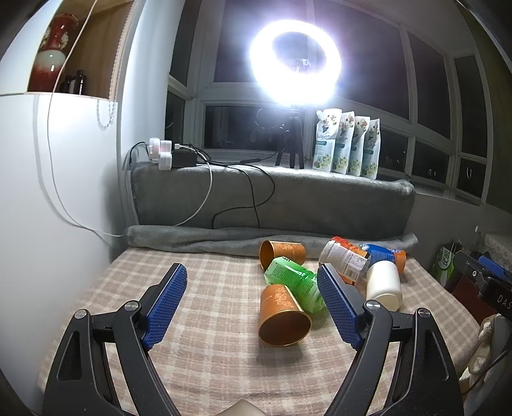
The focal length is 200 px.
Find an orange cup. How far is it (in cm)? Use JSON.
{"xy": [297, 254], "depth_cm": 40.5}
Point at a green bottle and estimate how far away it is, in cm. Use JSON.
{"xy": [285, 272], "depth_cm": 33.2}
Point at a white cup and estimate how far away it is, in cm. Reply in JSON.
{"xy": [383, 279], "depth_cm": 28.1}
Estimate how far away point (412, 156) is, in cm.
113.1
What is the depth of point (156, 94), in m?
0.574
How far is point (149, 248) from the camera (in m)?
0.453
